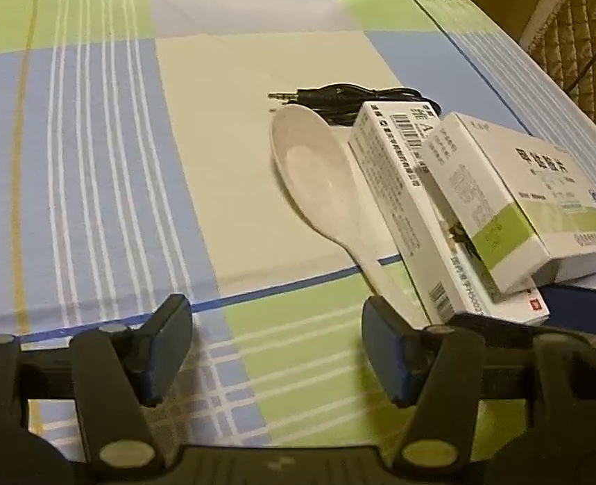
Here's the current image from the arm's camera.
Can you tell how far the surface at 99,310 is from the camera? 17.9 centimetres
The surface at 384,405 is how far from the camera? 18.4 centimetres
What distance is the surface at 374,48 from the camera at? 32.6 centimetres
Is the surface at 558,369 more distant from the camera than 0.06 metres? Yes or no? Yes
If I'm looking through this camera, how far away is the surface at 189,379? 17.3 centimetres
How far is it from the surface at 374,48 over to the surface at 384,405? 23.7 centimetres
